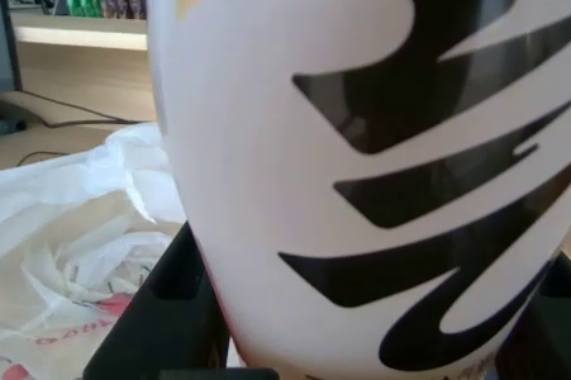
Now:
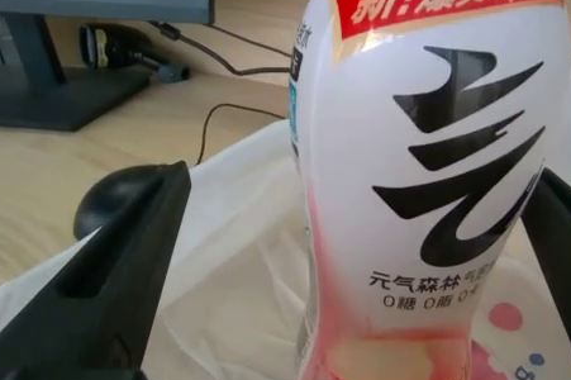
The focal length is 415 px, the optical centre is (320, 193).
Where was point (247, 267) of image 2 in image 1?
[3, 262]
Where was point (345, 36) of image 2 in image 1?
moved
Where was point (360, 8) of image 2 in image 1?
out of view
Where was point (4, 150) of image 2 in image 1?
out of view
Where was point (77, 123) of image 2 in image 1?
out of view
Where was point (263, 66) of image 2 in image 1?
[88, 114]
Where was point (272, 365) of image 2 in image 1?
[7, 315]
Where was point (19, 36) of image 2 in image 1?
out of view
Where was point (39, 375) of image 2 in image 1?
on the gripper
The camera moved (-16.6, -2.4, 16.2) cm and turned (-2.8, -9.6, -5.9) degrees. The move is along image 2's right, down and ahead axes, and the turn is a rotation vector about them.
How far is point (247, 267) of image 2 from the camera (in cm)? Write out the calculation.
In image 1: (3, 262)
Lens distortion: small
With the camera's turn undone = (3, 262) rotated by (2.8, 9.6, 5.9) degrees = (99, 209)
Parallax in x = 99 - 247 = -148 px
Pixels from centre = 99 - 320 = -221 px
Depth = (focal length * move right - pixels from centre * move ahead) / parallax = (415 * (-16.6) - (-221) * 16.2) / (-148) = (-6889 - (-3580.2)) / (-148) = -3308.8 / (-148) = 22.4 cm
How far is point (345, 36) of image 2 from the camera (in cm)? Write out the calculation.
In image 1: it moved, so can't triangulate
Estimated depth ~ 7.0 cm
